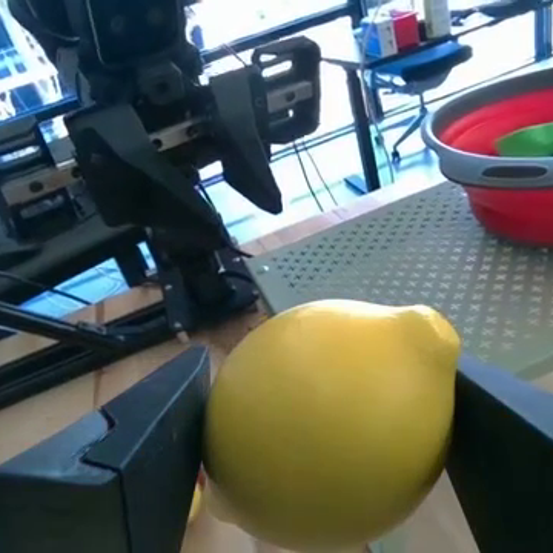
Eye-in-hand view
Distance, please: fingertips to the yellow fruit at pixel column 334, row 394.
0.033 meters

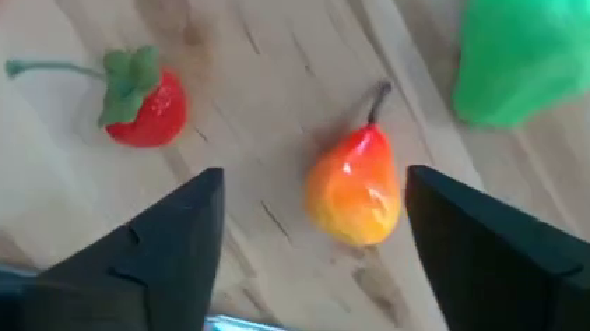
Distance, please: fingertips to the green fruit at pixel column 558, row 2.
0.081 meters

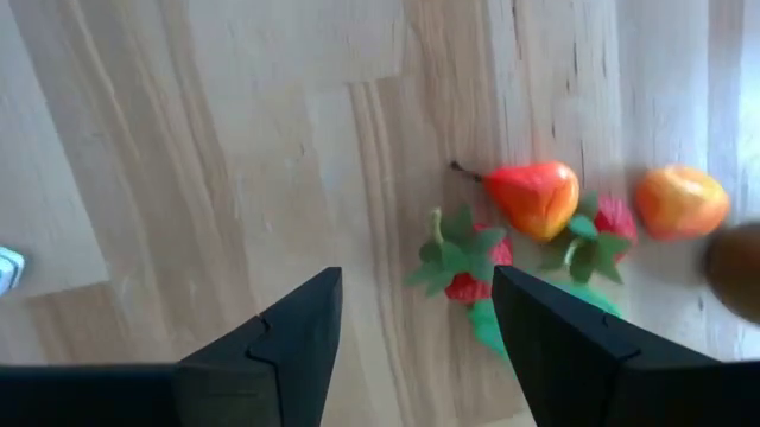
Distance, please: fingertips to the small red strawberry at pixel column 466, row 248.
0.039 meters

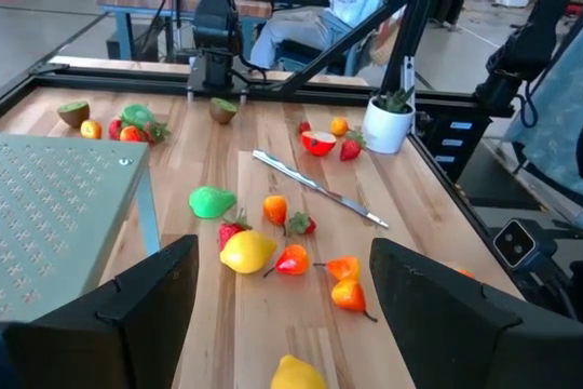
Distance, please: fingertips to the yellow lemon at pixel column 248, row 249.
0.250 meters

